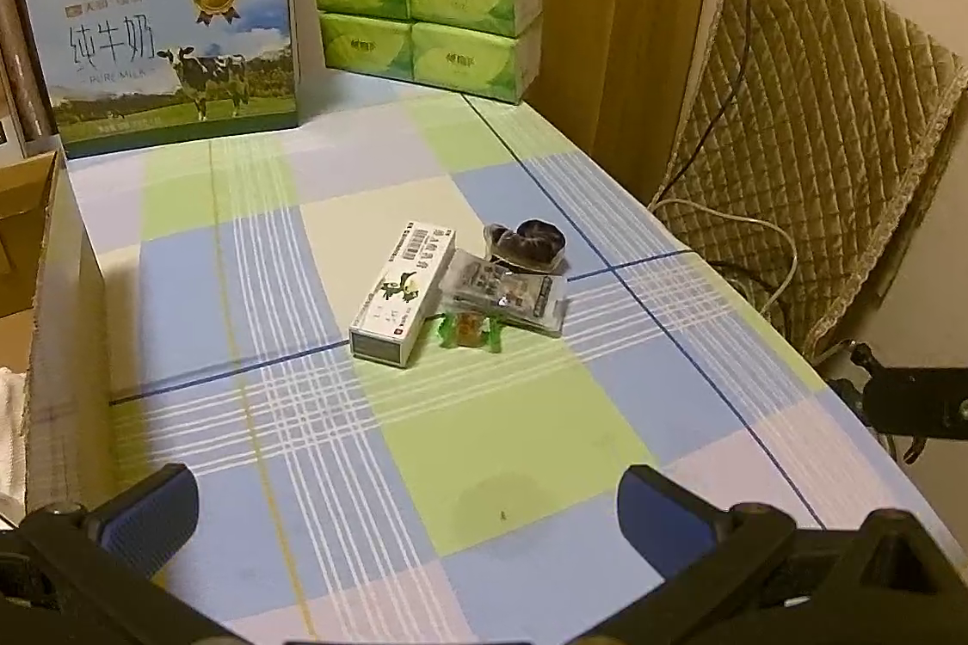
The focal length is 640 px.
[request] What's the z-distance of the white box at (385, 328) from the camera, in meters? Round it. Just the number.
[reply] 0.42
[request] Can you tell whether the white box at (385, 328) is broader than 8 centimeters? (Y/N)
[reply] N.
